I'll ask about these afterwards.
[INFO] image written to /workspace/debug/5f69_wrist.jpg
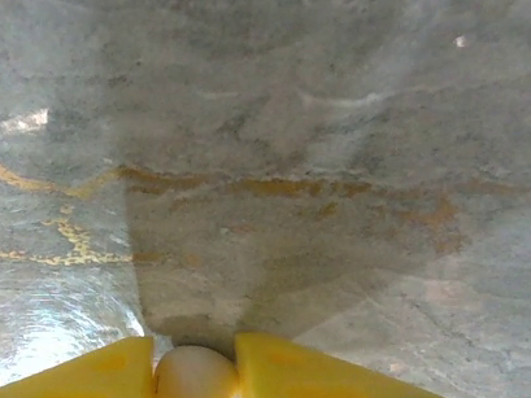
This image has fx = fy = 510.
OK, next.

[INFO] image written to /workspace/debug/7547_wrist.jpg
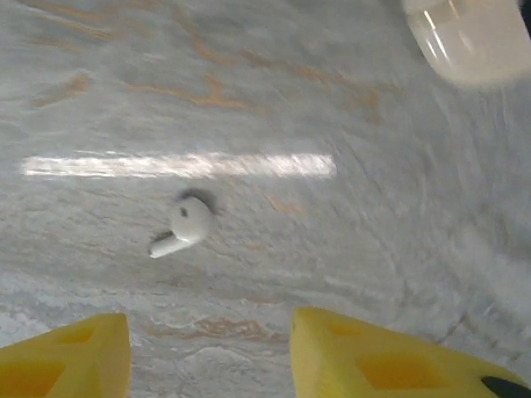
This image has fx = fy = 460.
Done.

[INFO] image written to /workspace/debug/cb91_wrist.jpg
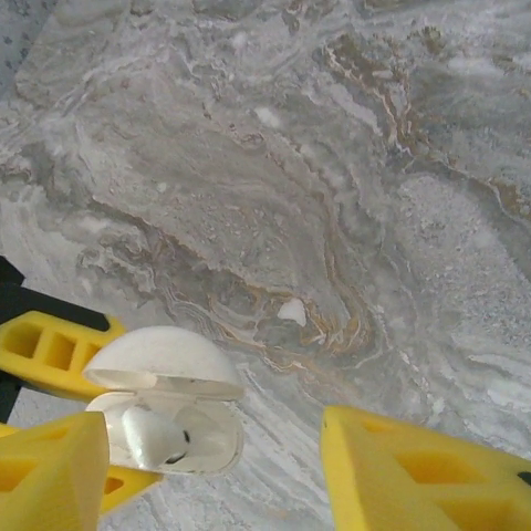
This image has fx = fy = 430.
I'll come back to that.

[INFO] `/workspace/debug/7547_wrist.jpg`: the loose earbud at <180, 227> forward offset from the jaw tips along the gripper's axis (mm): 79
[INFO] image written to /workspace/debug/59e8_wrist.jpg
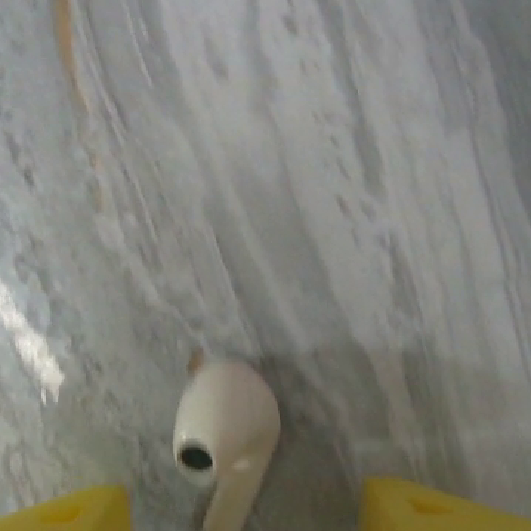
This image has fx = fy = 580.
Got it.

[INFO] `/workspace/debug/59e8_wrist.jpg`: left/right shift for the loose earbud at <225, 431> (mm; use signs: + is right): -3
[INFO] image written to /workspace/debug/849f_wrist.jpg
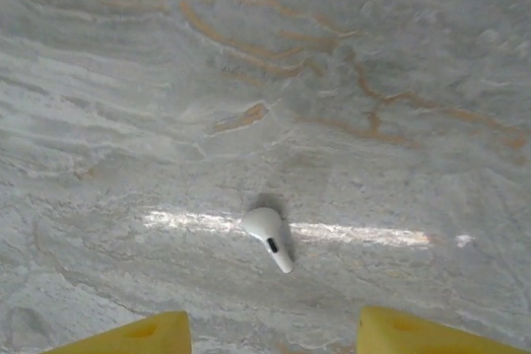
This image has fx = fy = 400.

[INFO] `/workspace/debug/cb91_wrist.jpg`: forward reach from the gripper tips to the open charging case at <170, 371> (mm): 28
